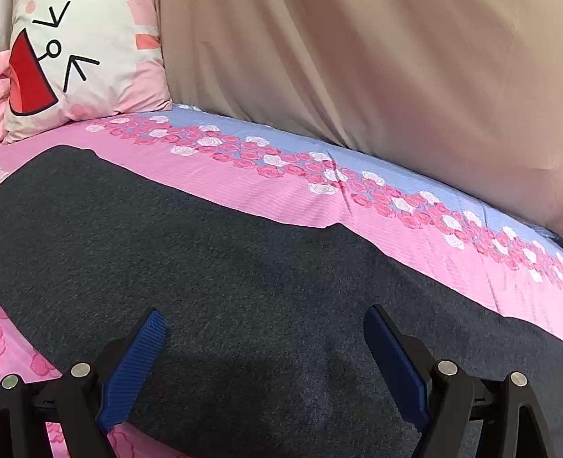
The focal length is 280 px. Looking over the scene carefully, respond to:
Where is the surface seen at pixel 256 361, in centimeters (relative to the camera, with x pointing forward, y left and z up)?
(13.4, 1.2, -6.8)

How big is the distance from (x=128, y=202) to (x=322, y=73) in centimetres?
36.8

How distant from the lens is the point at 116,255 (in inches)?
6.43

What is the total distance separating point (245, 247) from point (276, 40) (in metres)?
0.38

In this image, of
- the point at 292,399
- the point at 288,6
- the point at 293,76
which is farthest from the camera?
the point at 293,76

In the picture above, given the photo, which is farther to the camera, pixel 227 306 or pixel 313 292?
pixel 313 292

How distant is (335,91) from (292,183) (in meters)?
0.21

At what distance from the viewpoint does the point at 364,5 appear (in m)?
0.30

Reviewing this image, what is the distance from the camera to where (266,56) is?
0.42 m

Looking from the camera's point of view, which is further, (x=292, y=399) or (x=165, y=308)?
(x=165, y=308)

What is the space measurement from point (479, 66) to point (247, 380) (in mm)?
467

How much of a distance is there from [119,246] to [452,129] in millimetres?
472

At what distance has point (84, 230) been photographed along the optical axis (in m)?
0.17

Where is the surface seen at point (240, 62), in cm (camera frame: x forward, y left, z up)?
(44.6, 7.1, 30.2)

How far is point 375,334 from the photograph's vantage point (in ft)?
0.33

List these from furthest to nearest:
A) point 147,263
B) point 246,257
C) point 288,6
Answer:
point 288,6
point 246,257
point 147,263

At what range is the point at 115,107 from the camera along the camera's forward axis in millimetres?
441

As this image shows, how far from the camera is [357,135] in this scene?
47.9 centimetres

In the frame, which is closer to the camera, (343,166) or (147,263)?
(147,263)

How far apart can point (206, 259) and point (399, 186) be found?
34.8cm

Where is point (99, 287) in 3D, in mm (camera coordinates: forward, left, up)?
(140, 107, -34)

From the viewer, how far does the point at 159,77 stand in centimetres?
48.4

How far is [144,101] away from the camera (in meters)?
0.48
